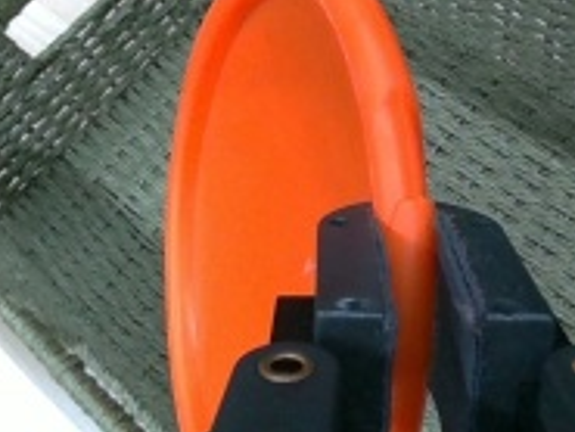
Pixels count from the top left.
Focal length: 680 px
The distance from the camera to the point at (x=141, y=287) is 38cm.
From the point at (x=104, y=209) to the point at (x=470, y=349) it is 36cm.
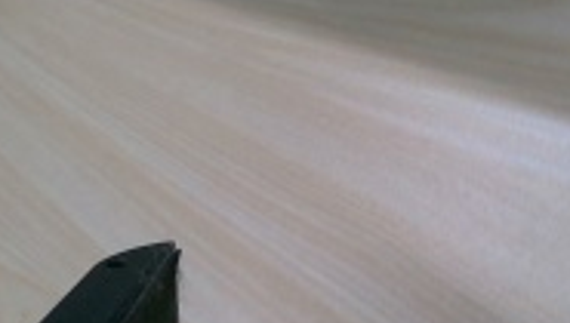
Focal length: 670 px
The distance from the camera to the point at (x=368, y=121) is 20cm.
From the point at (x=294, y=38) to the point at (x=451, y=213) it is 10cm.
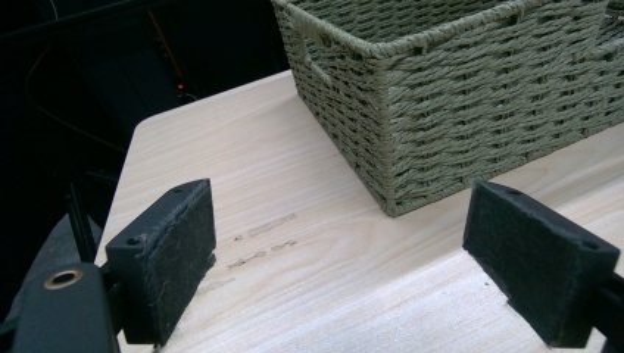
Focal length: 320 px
The distance from the camera to the point at (x=305, y=215) is 25cm.
From the point at (x=305, y=215) to the point at (x=355, y=252) it is 5cm.
